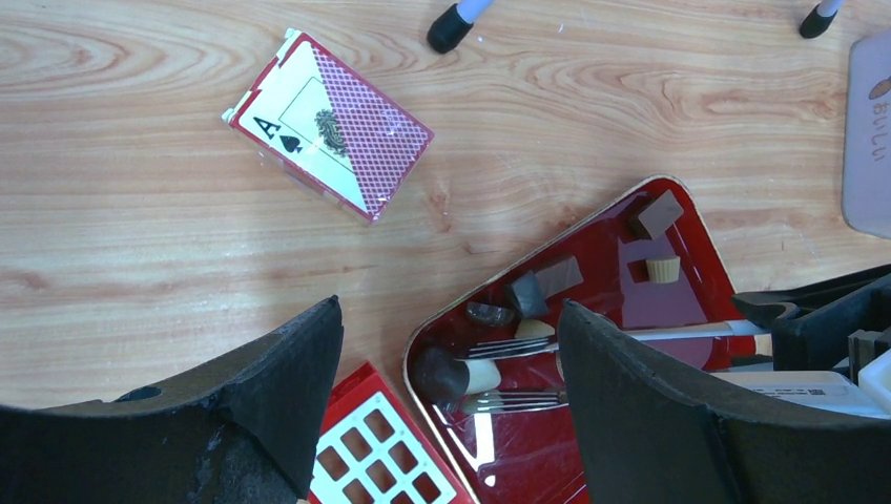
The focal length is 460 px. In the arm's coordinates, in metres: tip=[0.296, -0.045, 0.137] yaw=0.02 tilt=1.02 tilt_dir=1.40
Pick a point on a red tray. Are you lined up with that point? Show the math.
Red tray: pixel (512, 452)
Going straight down, the gripper lands at: (386, 305)
Gap right in the image ~ 0.082 m
Gap up in the image ~ -0.092 m
Image right, in the arm's axes = (cos(yaw), sin(yaw)) = (cos(0.02), sin(0.02)) = (1.000, 0.020)
Image up, in the arm's axes = (-sin(yaw), cos(yaw)) = (-0.020, 1.000)
Move = gap right * image right + gap up * image up = 0.082 * (1.000, 0.020) + (-0.092) * (-0.020, 1.000) = (0.084, -0.090) m
New position = tip + move = (0.296, -0.045) + (0.084, -0.090) = (0.380, -0.135) m
Length of the move = sqrt(0.084**2 + (-0.090)**2) = 0.123 m
Lined up (within 0.02 m)? 0.123 >= 0.02, so no
